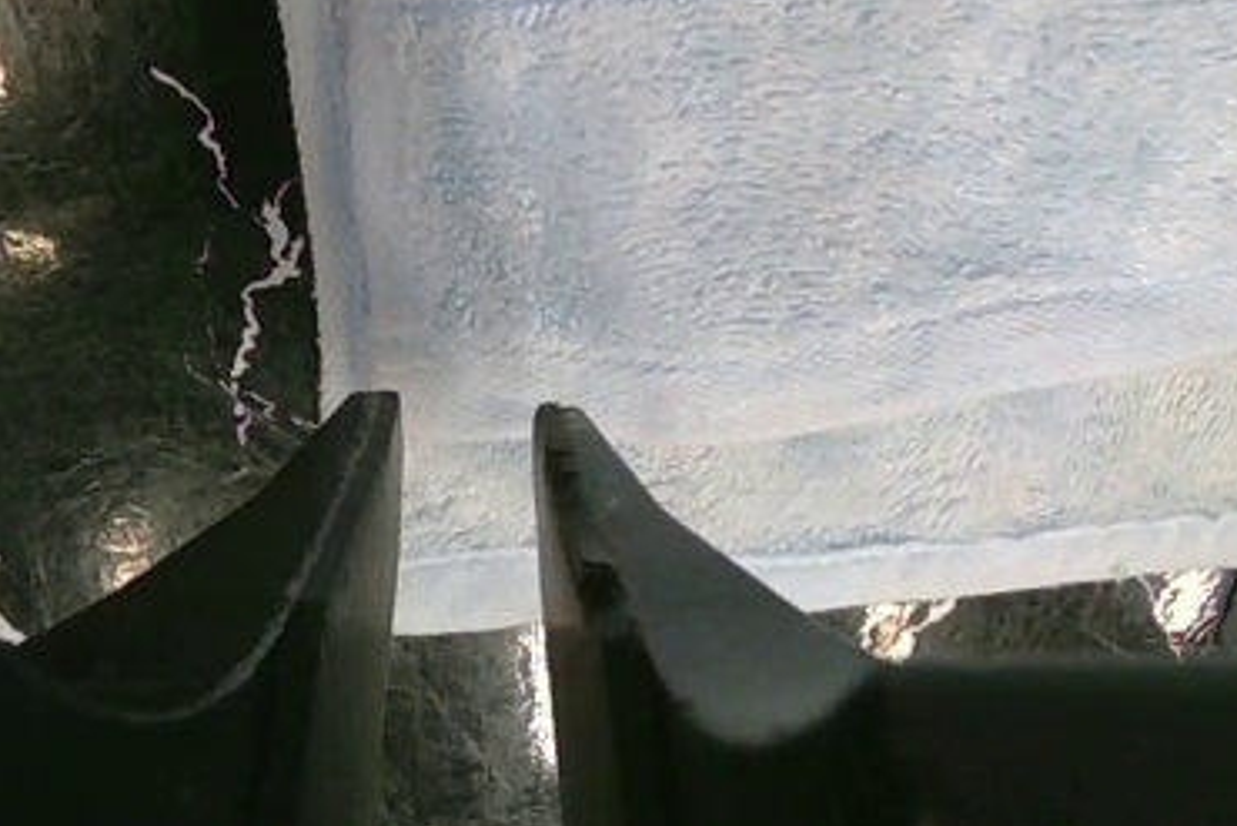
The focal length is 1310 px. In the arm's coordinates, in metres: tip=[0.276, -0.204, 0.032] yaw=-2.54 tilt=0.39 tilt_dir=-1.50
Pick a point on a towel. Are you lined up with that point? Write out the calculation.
Towel: pixel (914, 58)
Going straight down, the gripper lands at: (442, 361)
Offset right in the picture ≈ 0.057 m
Offset up in the picture ≈ 0.036 m
Picture right, in the arm's axes = (cos(yaw), sin(yaw)) = (cos(-2.54), sin(-2.54)) = (-0.824, -0.566)
Picture up, in the arm's axes = (-sin(yaw), cos(yaw)) = (0.566, -0.824)
Move = offset right × picture right + offset up × picture up = 0.057 × (-0.824, -0.566) + 0.036 × (0.566, -0.824) = (-0.027, -0.062) m
New position = tip + move = (0.276, -0.204) + (-0.027, -0.062) = (0.249, -0.266) m
Length of the move = √((-0.027)² + (-0.062)²) = 0.068 m
Lined up (within 0.02 m)? 0.068 ≥ 0.02, so no
